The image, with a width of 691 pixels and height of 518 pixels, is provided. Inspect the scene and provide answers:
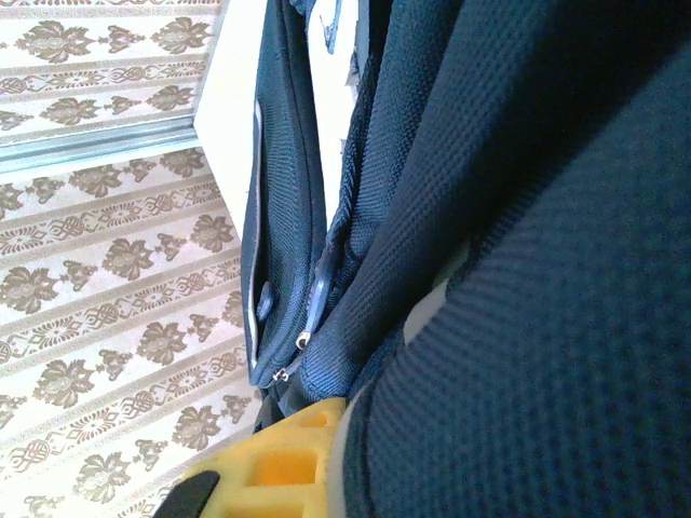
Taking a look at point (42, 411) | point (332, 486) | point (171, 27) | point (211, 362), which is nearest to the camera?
point (332, 486)

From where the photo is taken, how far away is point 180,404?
2.103 feet

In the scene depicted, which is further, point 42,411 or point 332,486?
point 42,411

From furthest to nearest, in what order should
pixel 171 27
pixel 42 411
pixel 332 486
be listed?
pixel 42 411 > pixel 171 27 > pixel 332 486

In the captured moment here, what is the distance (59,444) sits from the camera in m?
0.561

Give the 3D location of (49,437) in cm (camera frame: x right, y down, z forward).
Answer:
(-40.1, 24.0, 55.7)

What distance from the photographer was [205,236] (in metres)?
0.714

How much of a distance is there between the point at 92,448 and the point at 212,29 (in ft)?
1.917

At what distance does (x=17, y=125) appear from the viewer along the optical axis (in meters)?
0.546

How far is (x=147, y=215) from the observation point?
67.8 centimetres

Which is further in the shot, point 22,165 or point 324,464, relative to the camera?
point 22,165

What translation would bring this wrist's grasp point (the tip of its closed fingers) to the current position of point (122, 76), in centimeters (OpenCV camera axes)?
(-29.6, -27.4, 45.1)

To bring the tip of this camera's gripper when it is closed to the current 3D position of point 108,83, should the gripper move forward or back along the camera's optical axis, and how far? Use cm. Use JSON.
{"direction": "forward", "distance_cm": 45.3}

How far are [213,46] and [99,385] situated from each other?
0.489 meters

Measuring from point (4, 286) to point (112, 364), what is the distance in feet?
0.576

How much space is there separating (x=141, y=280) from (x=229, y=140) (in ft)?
0.874

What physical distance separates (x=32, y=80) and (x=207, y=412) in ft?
1.645

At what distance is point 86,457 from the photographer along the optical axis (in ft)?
1.875

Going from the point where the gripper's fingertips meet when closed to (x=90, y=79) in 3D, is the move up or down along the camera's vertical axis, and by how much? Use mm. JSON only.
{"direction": "up", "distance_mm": 260}

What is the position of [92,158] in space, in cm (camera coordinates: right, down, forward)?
(-39.5, -15.5, 64.3)

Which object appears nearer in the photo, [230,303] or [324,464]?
[324,464]

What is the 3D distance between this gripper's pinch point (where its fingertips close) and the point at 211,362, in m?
0.636

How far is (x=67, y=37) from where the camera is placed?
0.444 m

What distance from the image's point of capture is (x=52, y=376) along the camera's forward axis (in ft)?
1.879

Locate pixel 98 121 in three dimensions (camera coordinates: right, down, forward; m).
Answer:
(-0.368, -0.202, 0.614)

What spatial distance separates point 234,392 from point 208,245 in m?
0.247

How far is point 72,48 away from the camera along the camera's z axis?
46.3 cm
